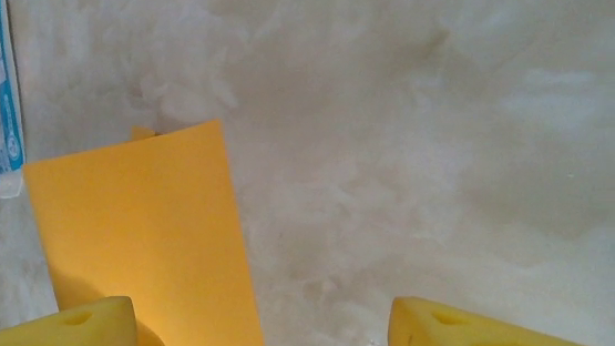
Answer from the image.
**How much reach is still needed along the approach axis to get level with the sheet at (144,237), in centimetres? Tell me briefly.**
Roughly 8.4 cm.

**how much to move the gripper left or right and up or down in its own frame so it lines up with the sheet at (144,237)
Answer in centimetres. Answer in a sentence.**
Move the gripper 5.0 cm left and 4.1 cm down.

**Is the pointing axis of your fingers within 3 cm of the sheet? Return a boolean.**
False

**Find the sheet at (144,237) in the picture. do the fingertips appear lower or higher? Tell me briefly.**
The fingertips are lower in the picture.

